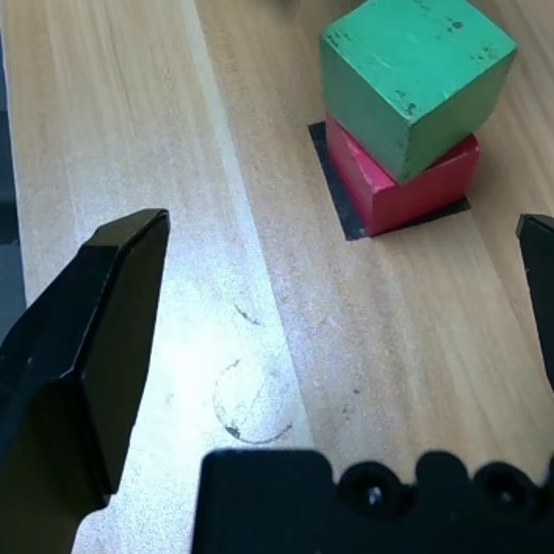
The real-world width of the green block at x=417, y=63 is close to 5 centimeters.
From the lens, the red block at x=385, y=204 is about 21 centimeters away.
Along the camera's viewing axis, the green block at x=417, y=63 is 17 centimeters out.
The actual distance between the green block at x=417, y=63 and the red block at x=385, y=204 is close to 6 centimeters.
